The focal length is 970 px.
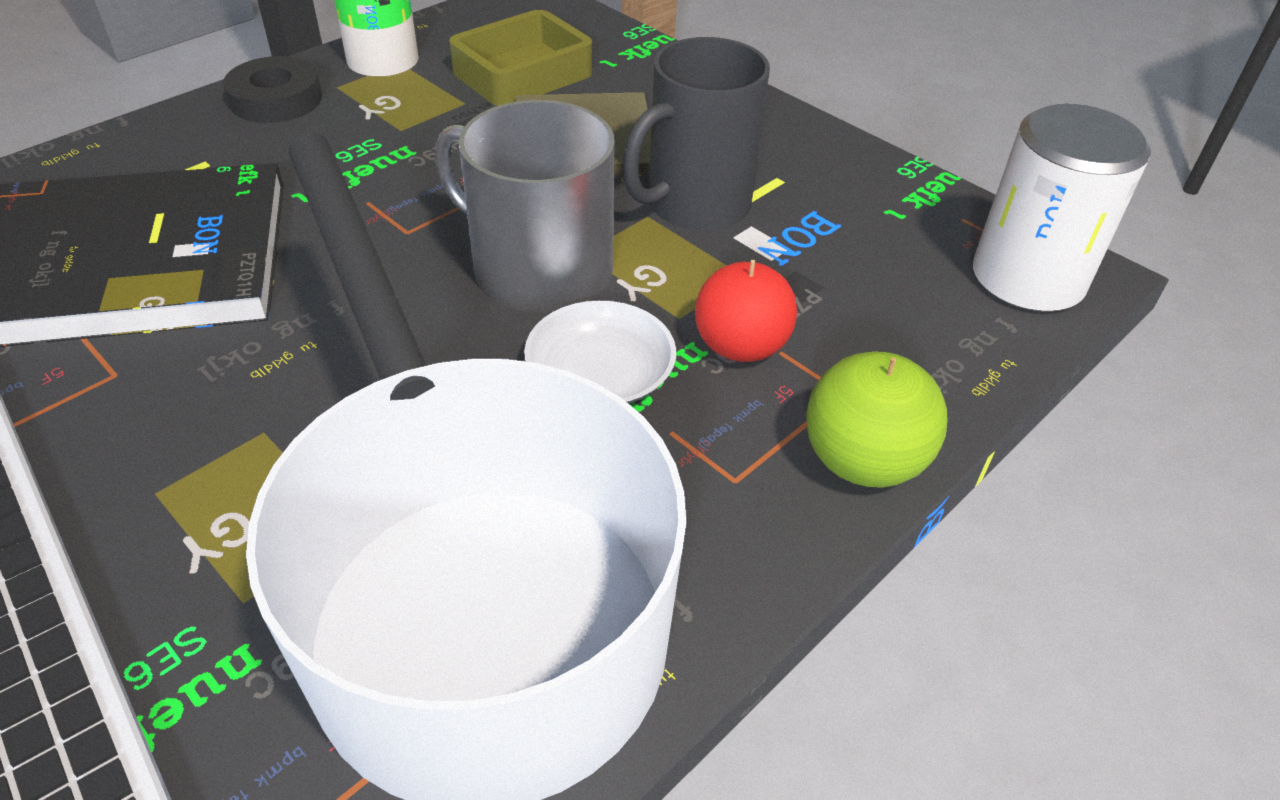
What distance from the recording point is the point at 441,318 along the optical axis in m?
0.60

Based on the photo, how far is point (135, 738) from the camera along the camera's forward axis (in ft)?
1.31

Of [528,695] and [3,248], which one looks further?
[3,248]

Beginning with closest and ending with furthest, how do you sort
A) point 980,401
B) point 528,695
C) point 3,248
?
point 528,695
point 980,401
point 3,248

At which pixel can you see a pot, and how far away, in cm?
[465,554], 47.7 cm

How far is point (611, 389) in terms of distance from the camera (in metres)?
0.56

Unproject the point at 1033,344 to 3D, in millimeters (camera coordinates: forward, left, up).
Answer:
(602, -244, 34)

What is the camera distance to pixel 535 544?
1.583ft

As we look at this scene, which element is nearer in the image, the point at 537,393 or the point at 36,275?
the point at 537,393

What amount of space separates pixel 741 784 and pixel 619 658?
764mm

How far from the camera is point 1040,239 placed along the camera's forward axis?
0.58 metres

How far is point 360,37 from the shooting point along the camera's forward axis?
0.79 m

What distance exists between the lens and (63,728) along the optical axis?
1.302 feet

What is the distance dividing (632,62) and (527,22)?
0.10 meters

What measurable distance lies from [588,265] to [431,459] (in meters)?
0.18

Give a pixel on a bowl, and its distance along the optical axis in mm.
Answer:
[605,346], 584 mm

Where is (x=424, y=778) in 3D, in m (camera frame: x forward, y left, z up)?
(0.373, 0.083, -0.145)

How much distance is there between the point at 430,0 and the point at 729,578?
2.19 metres

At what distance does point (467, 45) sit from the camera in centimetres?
80.9
